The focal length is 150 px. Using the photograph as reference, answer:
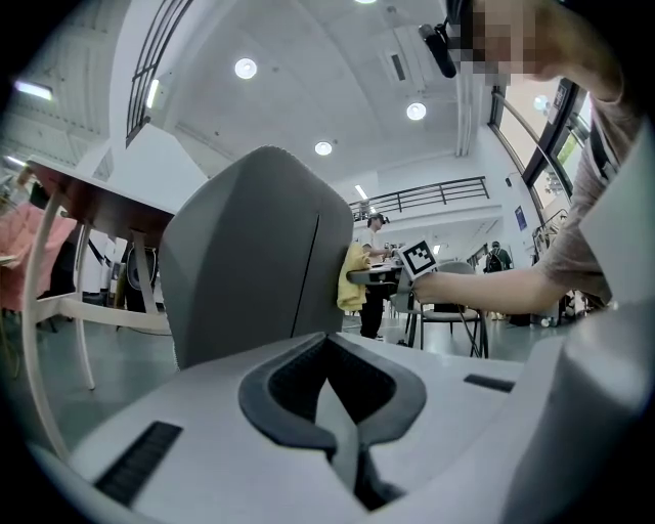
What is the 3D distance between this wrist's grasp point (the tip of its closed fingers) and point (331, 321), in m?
0.275

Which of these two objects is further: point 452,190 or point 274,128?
point 274,128

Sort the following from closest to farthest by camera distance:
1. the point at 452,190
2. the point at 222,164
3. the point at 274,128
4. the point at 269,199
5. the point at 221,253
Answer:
the point at 221,253, the point at 269,199, the point at 452,190, the point at 274,128, the point at 222,164

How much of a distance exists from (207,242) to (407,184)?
561.6 centimetres

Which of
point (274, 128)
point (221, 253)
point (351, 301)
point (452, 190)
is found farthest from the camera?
point (274, 128)

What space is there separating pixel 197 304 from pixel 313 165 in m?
7.123

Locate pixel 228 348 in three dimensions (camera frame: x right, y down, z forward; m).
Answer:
(-0.138, 0.125, 0.179)

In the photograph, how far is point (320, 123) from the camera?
4.188 m

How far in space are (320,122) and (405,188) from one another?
360.2cm

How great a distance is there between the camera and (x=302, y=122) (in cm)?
415.5

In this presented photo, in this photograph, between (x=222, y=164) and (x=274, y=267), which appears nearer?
(x=274, y=267)

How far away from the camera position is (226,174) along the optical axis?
0.568 feet

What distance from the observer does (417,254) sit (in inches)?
10.83

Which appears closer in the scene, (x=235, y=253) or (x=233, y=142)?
(x=235, y=253)

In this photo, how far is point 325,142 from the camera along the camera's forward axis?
13.136 feet

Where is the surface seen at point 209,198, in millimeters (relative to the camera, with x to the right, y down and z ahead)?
(-155, -82, 167)

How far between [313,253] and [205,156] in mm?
8149

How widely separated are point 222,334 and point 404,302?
0.337 meters

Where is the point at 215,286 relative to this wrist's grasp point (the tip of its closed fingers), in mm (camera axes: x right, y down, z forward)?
(-147, -21, 58)

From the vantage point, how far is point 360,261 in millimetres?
353

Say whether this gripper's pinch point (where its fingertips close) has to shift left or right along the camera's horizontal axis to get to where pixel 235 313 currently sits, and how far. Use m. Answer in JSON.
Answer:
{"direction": "left", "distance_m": 0.133}

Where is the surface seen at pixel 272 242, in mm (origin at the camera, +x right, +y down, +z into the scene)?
(-82, -28, 227)

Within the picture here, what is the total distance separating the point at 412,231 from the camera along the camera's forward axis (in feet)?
13.534

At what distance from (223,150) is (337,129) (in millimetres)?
4682

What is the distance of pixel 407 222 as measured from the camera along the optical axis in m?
3.967

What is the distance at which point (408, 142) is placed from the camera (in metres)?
4.312

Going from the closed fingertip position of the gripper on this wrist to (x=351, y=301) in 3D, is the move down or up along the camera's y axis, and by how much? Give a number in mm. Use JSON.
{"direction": "down", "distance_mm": 43}
